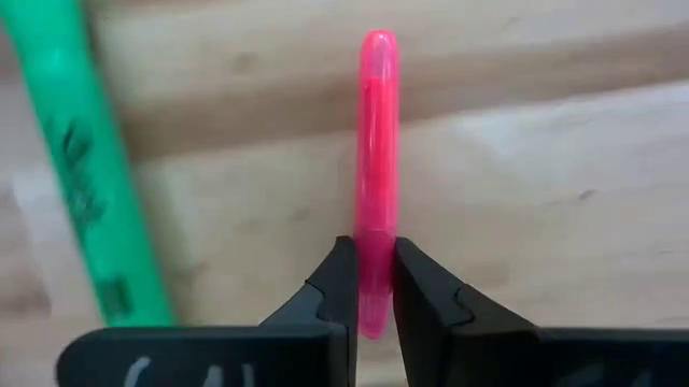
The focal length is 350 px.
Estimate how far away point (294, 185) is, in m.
0.112
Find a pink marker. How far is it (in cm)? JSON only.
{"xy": [379, 66], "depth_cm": 8.8}
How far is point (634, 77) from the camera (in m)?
0.106
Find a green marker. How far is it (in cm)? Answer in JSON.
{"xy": [44, 22], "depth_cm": 8.7}
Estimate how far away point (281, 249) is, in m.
0.116
